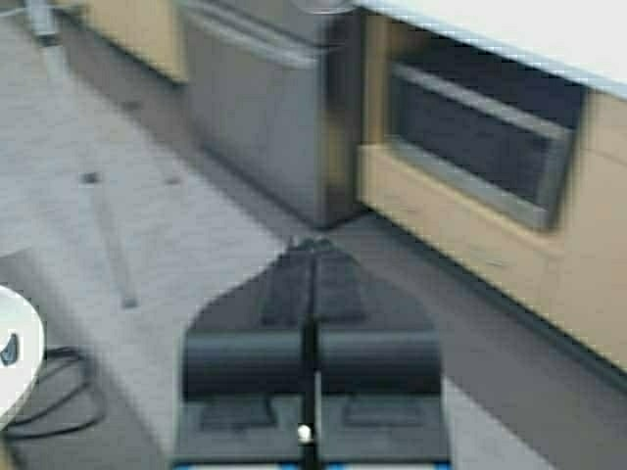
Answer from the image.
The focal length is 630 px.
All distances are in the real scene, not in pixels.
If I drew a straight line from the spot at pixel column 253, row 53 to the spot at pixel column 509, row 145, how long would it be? about 0.85 m
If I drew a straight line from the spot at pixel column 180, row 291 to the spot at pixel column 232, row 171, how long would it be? about 0.64 m
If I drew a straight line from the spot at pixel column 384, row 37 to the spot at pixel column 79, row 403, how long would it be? about 1.24 m
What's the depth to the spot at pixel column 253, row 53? about 1.96 m
